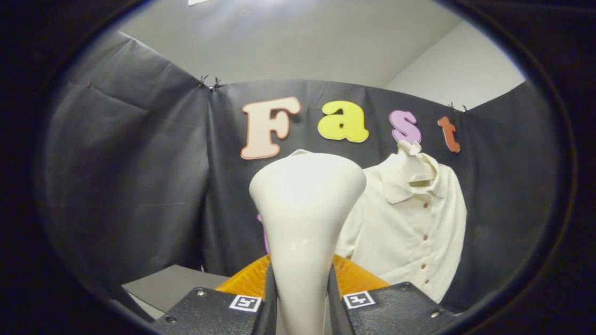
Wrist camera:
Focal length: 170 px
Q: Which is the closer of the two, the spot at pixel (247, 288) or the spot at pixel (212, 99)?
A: The spot at pixel (247, 288)
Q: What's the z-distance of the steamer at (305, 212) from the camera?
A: 4.1 inches
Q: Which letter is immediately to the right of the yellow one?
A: The purple s
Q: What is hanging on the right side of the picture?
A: A cream button-up shirt
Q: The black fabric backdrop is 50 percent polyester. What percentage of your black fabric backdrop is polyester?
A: The black fabric backdrop is 50 percent polyester.
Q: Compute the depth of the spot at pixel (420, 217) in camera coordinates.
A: 12.6 inches
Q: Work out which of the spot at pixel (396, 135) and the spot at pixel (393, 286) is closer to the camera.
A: The spot at pixel (393, 286)
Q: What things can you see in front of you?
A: I can see a white steamer-like device in my gripper, a cream shirt, colourful letters and a black curtain.
